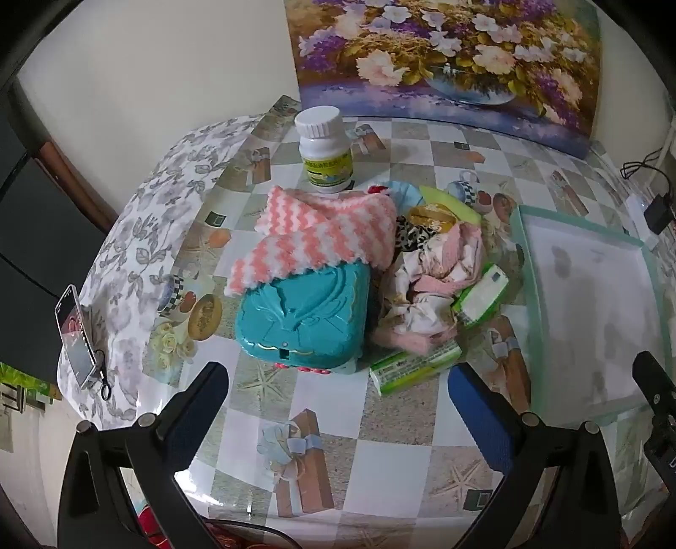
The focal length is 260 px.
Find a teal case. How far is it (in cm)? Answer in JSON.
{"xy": [308, 319], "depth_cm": 14.9}
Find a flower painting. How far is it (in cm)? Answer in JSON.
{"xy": [440, 79], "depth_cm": 30.8}
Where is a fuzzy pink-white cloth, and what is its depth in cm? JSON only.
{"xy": [311, 231], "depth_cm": 17.3}
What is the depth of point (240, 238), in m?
0.301
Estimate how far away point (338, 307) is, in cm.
15.0
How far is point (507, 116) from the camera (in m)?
0.317
